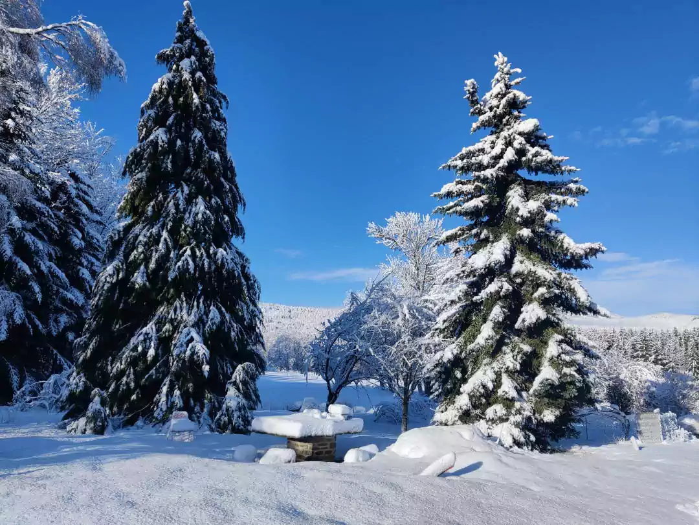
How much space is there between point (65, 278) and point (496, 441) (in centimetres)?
1610

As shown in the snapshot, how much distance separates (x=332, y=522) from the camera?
3742 millimetres

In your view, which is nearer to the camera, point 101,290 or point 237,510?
point 237,510

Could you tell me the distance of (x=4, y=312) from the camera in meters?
12.9

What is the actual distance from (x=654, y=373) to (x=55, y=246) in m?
32.9

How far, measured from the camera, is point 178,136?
11.9 meters

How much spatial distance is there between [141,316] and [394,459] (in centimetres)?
816

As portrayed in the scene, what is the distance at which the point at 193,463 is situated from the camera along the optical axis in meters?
5.20

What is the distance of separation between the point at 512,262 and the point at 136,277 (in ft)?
34.6

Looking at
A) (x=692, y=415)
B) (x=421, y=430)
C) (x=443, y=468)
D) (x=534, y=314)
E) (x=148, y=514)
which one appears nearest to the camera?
(x=148, y=514)

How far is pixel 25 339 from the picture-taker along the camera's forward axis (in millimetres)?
14250

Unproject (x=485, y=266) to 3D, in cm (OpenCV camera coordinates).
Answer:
(389, 10, 1152)

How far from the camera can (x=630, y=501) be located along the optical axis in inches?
239

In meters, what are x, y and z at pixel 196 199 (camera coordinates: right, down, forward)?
(-4.38, -1.81, 11.48)

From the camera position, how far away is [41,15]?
7.30m

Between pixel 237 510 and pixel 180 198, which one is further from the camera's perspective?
pixel 180 198

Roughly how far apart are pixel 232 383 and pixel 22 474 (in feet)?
19.7

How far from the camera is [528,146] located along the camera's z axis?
1170cm

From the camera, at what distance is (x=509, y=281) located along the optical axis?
11.7 metres

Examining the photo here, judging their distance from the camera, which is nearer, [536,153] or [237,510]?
[237,510]

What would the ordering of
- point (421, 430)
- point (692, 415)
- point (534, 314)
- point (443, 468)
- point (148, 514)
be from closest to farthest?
point (148, 514) → point (443, 468) → point (421, 430) → point (534, 314) → point (692, 415)

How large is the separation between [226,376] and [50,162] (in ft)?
42.5

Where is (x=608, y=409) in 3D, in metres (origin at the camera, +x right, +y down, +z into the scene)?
(9.91, 5.61, 15.34)
